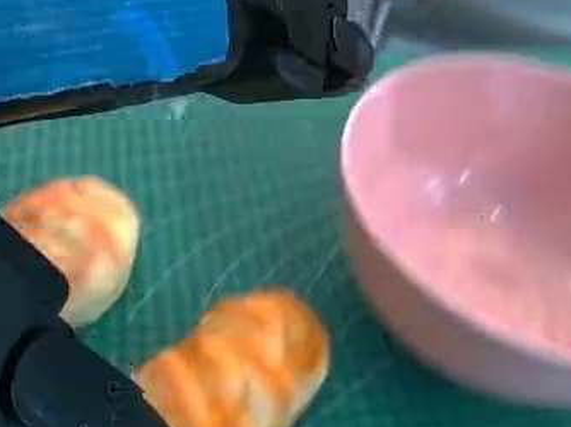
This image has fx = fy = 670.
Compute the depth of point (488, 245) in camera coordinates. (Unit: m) approx. 0.392m
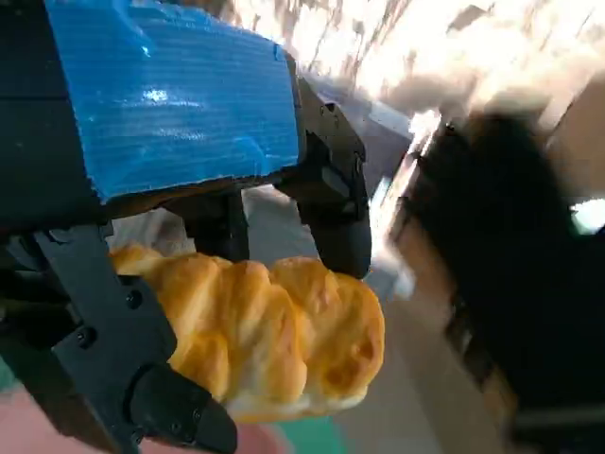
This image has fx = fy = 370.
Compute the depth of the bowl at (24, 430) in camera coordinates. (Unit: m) approx. 0.211m
